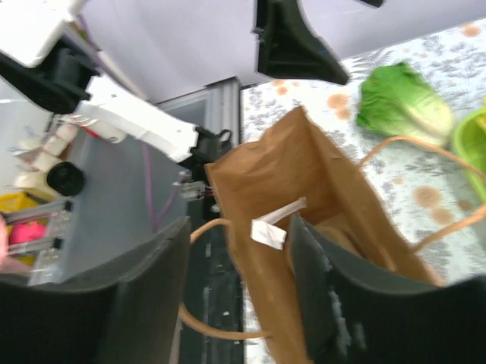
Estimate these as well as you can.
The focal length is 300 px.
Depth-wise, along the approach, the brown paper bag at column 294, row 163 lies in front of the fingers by 152 mm.
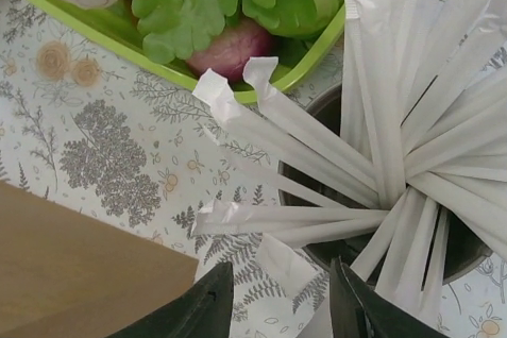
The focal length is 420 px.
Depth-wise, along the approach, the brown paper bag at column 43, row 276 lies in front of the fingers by 53 mm.
